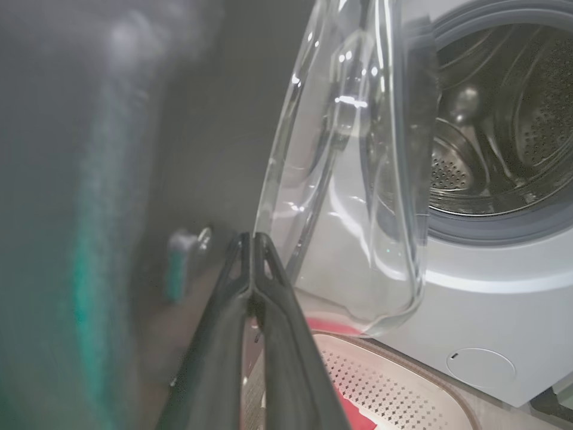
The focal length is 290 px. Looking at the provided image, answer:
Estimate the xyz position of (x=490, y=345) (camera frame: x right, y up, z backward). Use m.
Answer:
(0.365, -0.234, -0.553)

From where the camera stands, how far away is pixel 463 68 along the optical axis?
0.655 meters

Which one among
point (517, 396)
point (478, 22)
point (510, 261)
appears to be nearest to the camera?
point (478, 22)

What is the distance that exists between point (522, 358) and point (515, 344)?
35 millimetres

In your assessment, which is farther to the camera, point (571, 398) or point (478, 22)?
point (571, 398)

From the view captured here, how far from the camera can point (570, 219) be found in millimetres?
420

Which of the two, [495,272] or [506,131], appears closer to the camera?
[495,272]

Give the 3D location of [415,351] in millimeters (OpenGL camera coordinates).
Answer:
(268, -284, -638)

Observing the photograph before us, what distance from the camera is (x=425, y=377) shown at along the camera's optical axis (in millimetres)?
481

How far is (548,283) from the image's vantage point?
18.23 inches

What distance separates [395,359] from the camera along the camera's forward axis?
497 millimetres

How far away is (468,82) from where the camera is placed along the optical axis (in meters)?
0.666

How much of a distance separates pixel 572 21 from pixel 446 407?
536mm

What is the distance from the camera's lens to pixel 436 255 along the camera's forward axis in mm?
532

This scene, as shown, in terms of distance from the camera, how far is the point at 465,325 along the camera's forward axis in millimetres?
553

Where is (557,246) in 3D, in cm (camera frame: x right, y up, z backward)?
(39.1, -4.5, -44.4)

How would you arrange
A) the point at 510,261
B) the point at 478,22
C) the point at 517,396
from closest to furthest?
the point at 478,22 < the point at 510,261 < the point at 517,396

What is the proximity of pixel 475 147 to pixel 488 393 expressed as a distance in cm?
52.2

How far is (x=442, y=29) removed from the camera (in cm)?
37.3

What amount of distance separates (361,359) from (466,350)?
22.1cm

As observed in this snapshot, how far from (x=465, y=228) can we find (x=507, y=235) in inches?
2.15

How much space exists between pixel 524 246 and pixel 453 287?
124mm

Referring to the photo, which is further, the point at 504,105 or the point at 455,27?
the point at 504,105
